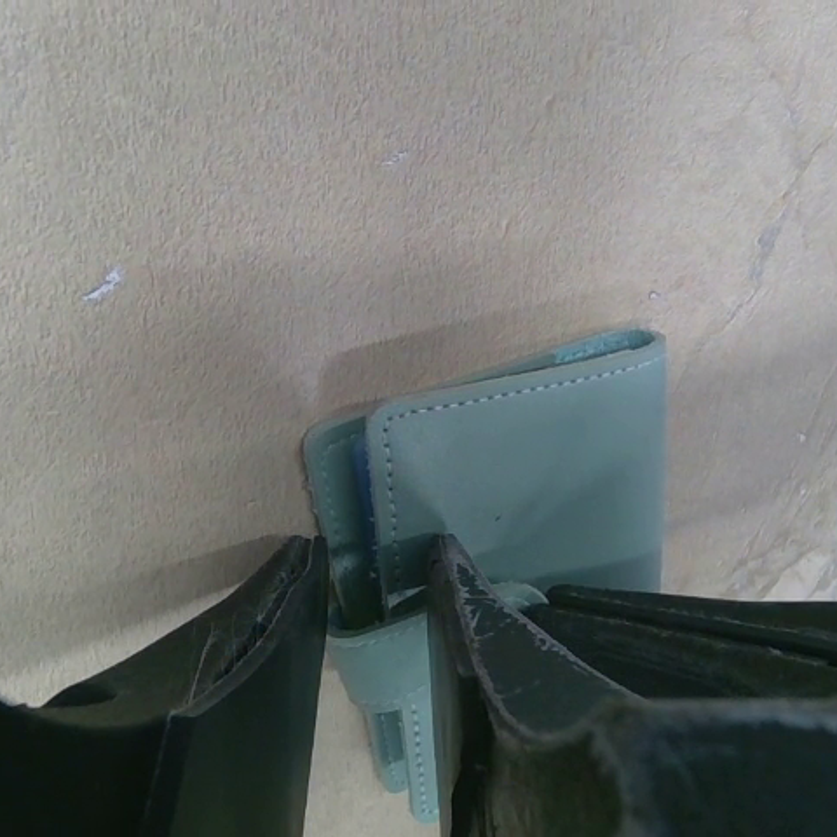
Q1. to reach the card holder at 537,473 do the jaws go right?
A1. yep

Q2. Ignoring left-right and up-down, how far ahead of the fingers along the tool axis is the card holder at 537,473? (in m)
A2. 0.016m along the approach axis.

